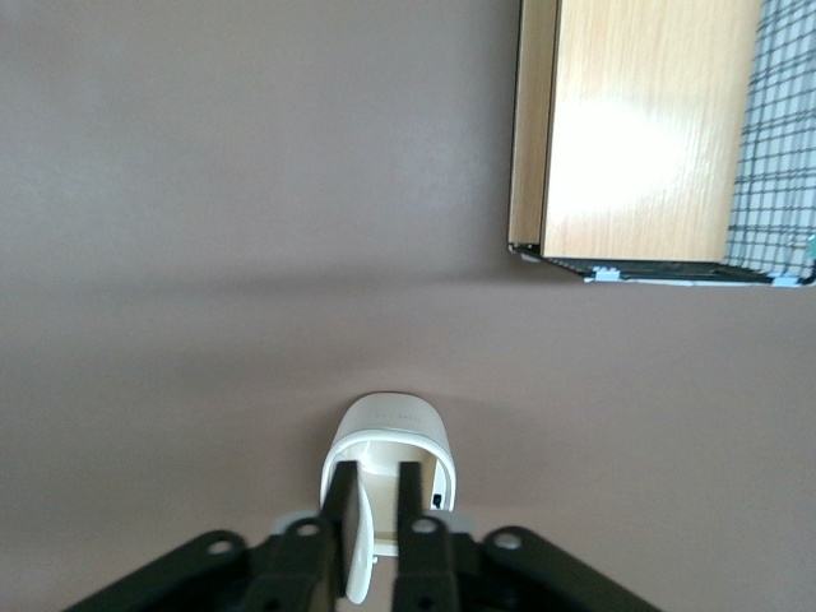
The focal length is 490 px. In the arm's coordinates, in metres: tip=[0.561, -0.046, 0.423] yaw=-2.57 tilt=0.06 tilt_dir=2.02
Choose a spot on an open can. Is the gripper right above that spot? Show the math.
Open can: pixel (389, 440)
Where the gripper would land: (409, 282)
Offset right in the picture ≈ -0.020 m
Offset up in the picture ≈ -0.132 m
Picture right, in the arm's axes = (cos(yaw), sin(yaw)) = (cos(-2.57), sin(-2.57)) = (-0.841, -0.541)
Picture up, in the arm's axes = (-sin(yaw), cos(yaw)) = (0.541, -0.841)
Move = offset right * picture right + offset up * picture up = -0.020 * (-0.841, -0.541) + (-0.132) * (0.541, -0.841) = (-0.055, 0.122) m
Target = tip + move = (0.561, -0.046) + (-0.055, 0.122) = (0.506, 0.076) m
Distance to move = sqrt((-0.055)^2 + 0.122^2) = 0.134 m
Lined up (within 0.02 m)? 0.134 >= 0.02, so no
